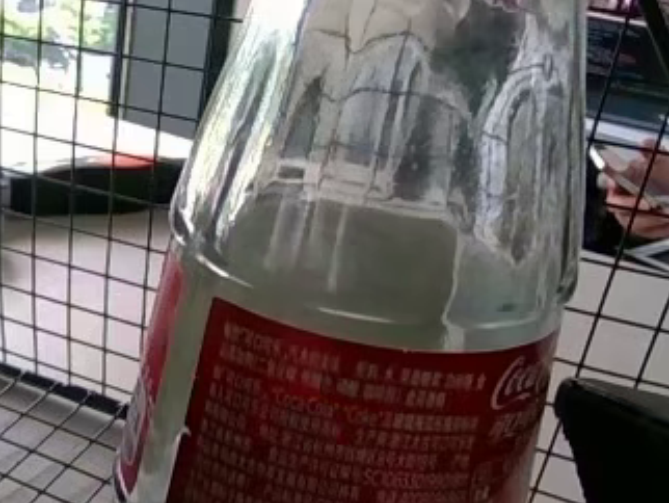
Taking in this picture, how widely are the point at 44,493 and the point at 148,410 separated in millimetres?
159

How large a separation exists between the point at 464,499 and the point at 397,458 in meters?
0.010

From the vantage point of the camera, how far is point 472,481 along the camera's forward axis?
0.283ft

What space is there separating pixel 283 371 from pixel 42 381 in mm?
223

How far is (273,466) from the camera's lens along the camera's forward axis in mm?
81

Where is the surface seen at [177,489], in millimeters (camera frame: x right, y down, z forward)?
(-16, 25, 84)

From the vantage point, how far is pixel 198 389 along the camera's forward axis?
0.082m

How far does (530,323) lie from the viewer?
3.51 inches

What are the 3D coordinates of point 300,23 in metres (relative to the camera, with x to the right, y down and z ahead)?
(-0.004, -0.024, 0.090)

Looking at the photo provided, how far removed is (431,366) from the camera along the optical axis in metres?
0.081

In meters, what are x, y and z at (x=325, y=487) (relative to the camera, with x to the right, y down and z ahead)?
(-0.001, 0.024, 0.081)

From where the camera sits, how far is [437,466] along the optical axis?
3.29 inches

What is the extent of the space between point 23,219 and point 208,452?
0.376 metres

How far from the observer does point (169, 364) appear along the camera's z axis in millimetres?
84

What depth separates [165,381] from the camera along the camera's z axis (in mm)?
84

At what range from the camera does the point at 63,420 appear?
0.258 m
